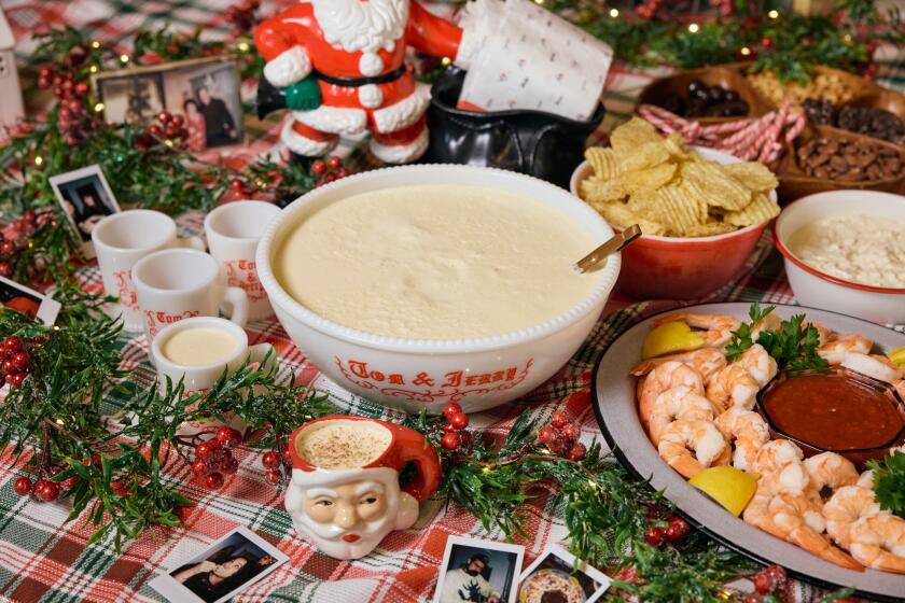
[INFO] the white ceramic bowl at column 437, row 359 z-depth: 107.5cm
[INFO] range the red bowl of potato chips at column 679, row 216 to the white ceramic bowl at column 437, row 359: 31.4cm
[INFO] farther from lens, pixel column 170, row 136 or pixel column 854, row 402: Pixel column 170, row 136
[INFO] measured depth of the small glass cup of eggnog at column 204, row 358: 115.4cm
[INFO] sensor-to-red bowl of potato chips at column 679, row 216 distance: 126.8cm
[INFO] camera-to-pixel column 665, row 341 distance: 119.0cm
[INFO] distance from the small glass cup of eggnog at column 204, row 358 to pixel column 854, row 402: 52.7cm
